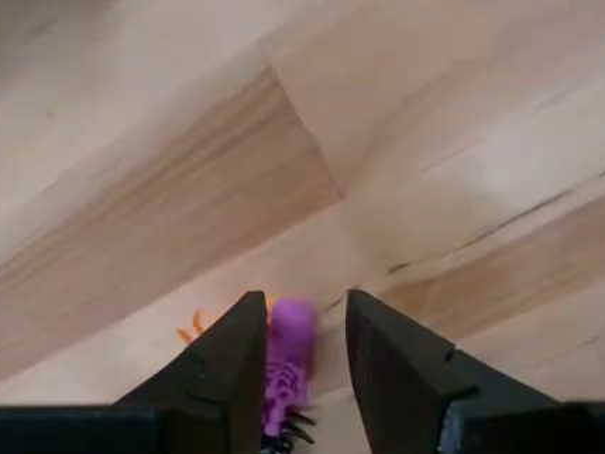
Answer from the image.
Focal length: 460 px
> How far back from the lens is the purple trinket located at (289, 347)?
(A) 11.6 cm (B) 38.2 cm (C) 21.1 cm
(A)
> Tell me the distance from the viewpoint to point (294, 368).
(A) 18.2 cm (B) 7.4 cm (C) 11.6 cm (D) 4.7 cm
(C)
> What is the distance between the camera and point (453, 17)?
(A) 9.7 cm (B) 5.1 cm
(A)
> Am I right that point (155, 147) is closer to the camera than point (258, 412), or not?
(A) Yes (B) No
(B)
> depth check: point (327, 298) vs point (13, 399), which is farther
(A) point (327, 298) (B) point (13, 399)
(B)
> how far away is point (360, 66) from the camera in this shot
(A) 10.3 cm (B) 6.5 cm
(A)
